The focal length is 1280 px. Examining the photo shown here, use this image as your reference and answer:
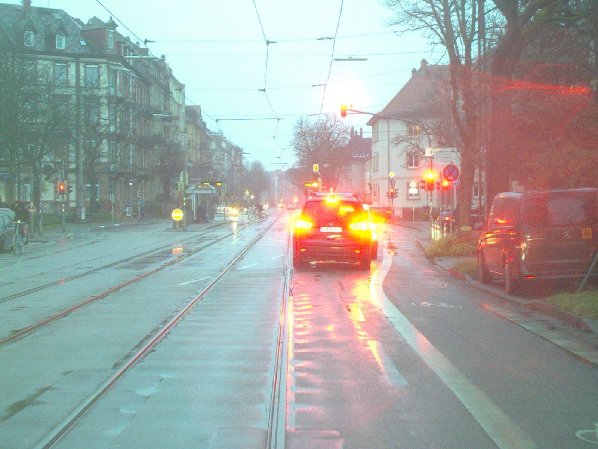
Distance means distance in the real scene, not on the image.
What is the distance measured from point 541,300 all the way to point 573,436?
13.4 meters

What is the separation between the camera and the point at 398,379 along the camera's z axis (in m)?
11.4

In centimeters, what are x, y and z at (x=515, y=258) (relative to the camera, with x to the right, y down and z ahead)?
(392, 61, 2320)

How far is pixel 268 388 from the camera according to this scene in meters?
10.7

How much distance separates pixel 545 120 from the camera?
4263 centimetres

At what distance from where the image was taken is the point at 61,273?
94.4ft

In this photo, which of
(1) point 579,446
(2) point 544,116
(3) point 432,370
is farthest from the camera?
(2) point 544,116

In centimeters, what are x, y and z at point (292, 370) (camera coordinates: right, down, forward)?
(-6, 135, 1191)

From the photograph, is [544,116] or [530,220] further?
[544,116]

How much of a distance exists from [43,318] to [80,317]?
516mm

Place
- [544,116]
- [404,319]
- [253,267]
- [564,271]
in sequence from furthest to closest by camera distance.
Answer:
[544,116], [253,267], [564,271], [404,319]

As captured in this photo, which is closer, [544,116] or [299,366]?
[299,366]

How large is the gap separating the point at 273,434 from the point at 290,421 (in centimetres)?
46

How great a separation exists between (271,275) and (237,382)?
16.4 meters

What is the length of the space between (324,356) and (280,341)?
135cm

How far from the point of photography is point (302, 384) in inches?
429

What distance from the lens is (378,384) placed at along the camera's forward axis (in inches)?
437

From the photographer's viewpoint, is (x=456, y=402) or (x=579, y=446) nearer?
(x=579, y=446)

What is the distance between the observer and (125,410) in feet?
31.3

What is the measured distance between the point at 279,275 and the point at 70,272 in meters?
4.88

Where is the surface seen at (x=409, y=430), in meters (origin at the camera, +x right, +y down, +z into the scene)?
(0.75, 1.39, 8.68)

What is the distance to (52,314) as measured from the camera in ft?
58.7

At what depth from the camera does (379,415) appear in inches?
377
